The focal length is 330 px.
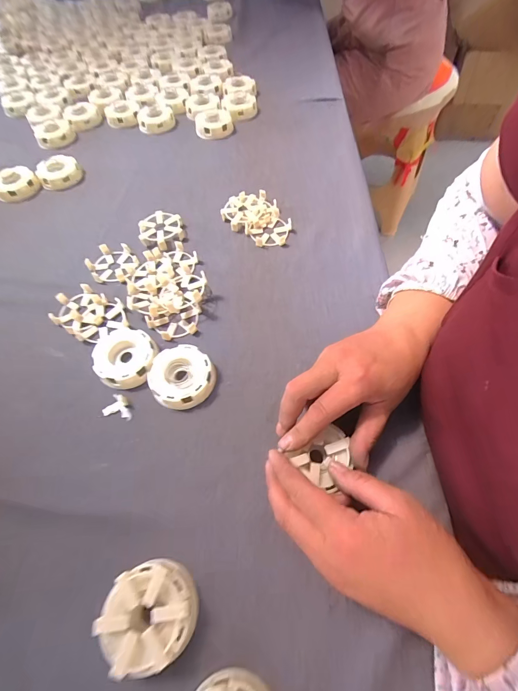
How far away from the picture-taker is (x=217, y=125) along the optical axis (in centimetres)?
59.9

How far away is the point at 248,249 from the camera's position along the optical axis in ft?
1.502

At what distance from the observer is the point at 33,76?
0.743m

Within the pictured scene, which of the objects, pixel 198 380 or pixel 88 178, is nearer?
pixel 198 380

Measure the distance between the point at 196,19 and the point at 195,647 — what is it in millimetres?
1242

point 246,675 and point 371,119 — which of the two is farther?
point 371,119

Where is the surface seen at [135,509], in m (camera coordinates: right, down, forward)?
(-0.108, 0.143, 0.292)

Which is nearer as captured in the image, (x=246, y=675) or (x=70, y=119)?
(x=246, y=675)

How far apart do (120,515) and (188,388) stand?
12.4 centimetres

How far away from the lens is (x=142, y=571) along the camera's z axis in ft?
0.838

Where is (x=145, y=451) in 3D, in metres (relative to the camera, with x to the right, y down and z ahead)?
(-0.109, 0.102, 0.321)

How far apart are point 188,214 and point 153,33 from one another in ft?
2.289

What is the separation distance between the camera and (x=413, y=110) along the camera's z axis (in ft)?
3.428

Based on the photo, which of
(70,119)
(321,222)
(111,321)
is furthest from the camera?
(70,119)

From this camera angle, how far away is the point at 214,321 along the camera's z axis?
0.397 metres

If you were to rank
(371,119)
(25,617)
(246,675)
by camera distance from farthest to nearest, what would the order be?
1. (371,119)
2. (25,617)
3. (246,675)

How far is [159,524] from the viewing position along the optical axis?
28.8cm

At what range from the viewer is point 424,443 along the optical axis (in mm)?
313

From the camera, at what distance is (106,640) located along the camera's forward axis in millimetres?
232

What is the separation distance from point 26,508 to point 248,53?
977mm

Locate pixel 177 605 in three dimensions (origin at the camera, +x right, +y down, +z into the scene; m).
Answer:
(-0.059, 0.187, 0.241)

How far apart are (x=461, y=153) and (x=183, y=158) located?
1.774 meters

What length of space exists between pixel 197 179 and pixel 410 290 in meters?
0.390
